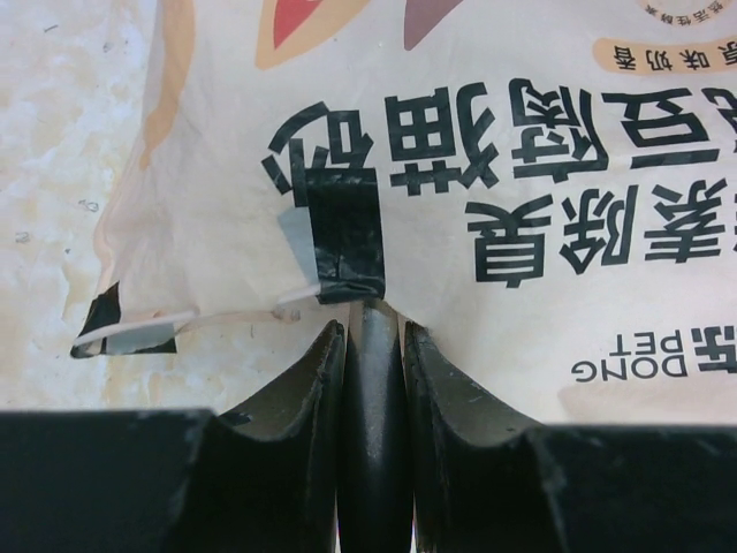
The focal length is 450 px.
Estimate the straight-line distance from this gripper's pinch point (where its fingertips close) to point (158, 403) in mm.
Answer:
133

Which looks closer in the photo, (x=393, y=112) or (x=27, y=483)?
(x=27, y=483)

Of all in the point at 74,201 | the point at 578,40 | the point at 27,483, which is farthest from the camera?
the point at 74,201

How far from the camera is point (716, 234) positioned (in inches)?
4.78

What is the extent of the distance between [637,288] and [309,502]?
104mm

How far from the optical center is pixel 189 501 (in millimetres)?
34

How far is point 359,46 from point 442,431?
9.2 centimetres

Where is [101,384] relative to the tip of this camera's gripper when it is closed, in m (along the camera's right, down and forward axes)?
(-0.135, 0.033, 0.070)

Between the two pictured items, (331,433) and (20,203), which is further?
(20,203)

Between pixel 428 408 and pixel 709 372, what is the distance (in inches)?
3.56

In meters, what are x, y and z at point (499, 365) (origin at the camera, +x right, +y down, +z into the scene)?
(0.036, 0.025, 0.129)

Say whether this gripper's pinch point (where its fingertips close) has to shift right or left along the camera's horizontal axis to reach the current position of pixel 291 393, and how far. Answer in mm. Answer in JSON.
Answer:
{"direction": "left", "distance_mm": 17}

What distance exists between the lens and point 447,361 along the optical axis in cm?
11.1

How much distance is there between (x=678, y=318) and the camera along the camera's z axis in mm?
125

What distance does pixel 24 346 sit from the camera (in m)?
0.222

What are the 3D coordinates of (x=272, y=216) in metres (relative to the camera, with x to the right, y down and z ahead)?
(-0.025, -0.015, 0.109)

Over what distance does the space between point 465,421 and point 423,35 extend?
92mm

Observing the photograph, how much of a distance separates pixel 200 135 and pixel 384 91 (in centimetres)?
4.7

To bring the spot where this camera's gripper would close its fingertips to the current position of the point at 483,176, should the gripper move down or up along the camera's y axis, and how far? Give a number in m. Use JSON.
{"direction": "up", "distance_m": 0.044}

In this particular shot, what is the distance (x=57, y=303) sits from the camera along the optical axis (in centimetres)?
22.1

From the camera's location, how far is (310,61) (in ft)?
0.364

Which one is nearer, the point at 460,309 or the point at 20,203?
the point at 460,309

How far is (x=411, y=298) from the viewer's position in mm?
120

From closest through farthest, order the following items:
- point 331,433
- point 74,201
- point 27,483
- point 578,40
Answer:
point 27,483 < point 331,433 < point 578,40 < point 74,201

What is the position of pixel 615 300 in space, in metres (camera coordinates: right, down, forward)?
(0.067, 0.006, 0.124)

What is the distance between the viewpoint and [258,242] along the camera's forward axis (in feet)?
0.363

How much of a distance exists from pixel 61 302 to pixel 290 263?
0.174 m
